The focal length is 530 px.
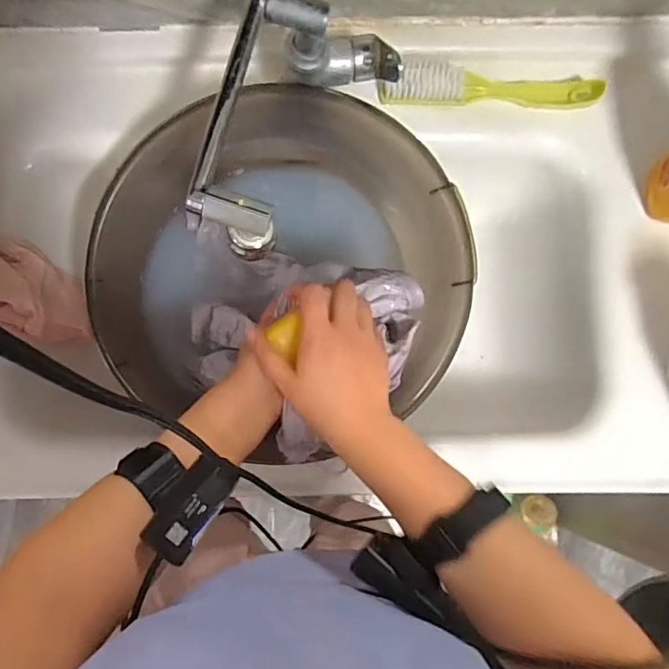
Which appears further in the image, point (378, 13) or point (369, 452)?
point (378, 13)

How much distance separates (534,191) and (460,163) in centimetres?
9.3

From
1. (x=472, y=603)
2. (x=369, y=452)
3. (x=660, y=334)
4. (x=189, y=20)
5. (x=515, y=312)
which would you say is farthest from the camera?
(x=515, y=312)

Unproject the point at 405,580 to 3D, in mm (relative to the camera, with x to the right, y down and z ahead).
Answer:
(47, 169, 360)

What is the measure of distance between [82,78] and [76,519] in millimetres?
572

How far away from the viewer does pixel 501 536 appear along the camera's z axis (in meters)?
0.348

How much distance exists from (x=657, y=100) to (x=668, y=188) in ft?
0.396

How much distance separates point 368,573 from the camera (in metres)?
0.375

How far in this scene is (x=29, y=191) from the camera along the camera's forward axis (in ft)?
1.907

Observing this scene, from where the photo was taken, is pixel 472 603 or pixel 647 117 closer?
pixel 472 603

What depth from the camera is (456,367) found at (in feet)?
2.441

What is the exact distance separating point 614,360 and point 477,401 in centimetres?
18.0

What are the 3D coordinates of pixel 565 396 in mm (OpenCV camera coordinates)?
(282, 80, 687)

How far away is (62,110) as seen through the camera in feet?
2.137

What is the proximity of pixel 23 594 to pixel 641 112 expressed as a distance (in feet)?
2.467

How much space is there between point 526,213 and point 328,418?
423 millimetres

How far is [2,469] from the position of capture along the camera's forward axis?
1.951 feet

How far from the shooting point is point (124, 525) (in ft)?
1.100

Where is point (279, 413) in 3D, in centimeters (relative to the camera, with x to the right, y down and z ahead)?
(-4.8, 6.7, 43.8)

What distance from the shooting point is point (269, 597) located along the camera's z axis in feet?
1.084

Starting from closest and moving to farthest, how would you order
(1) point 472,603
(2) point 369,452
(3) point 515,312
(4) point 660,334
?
(1) point 472,603 → (2) point 369,452 → (4) point 660,334 → (3) point 515,312

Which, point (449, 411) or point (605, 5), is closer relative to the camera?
point (605, 5)

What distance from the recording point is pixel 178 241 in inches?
23.92
